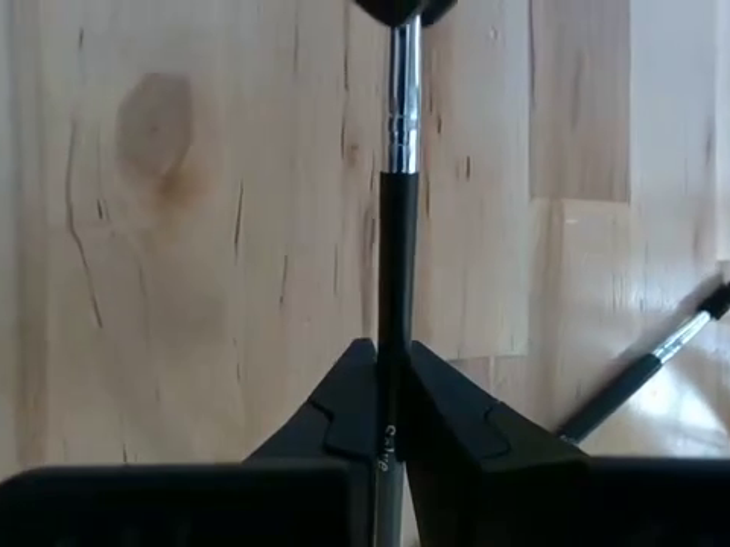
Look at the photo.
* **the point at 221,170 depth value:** 119 mm
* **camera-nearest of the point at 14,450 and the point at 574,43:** the point at 14,450
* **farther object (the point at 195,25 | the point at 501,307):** the point at 501,307
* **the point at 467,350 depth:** 145 mm
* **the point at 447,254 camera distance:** 143 mm
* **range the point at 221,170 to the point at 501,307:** 89 mm
